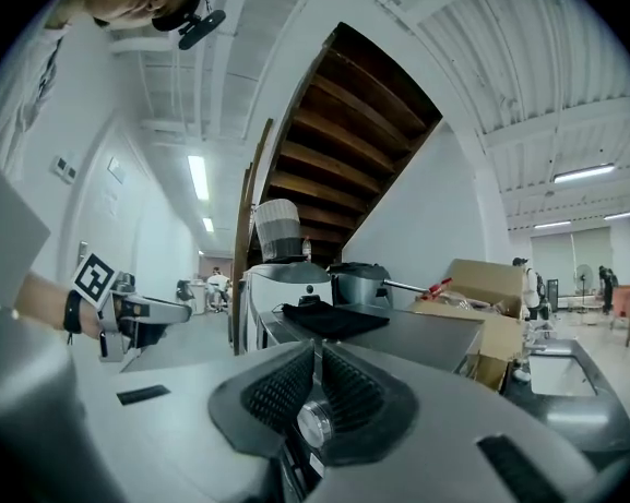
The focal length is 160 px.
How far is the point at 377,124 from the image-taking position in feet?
3.852

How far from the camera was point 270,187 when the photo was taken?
139.6cm

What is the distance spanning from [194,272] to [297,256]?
3.806 m

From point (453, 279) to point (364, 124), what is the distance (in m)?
1.496

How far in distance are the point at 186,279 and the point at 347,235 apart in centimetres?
394.1

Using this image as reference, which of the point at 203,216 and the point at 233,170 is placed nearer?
the point at 233,170

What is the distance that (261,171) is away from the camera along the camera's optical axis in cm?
148.2

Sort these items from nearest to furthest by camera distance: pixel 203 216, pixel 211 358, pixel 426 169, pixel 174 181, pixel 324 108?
pixel 324 108 → pixel 426 169 → pixel 211 358 → pixel 174 181 → pixel 203 216

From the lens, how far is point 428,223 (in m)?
1.391

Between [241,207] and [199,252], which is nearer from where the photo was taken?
[241,207]

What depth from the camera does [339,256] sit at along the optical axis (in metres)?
2.371

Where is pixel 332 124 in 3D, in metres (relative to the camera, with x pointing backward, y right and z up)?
(-1.179, 0.137, 1.051)

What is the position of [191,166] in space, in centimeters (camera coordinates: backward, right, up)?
(-159.5, -146.6, 102.3)

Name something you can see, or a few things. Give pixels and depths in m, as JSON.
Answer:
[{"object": "wooden staircase", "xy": [353, 117], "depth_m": 1.122}]

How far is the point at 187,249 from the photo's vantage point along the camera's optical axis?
3.502 m

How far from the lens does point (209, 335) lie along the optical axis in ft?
7.343

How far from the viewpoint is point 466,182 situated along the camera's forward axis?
3.579 ft

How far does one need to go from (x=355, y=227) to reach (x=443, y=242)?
1.057 meters
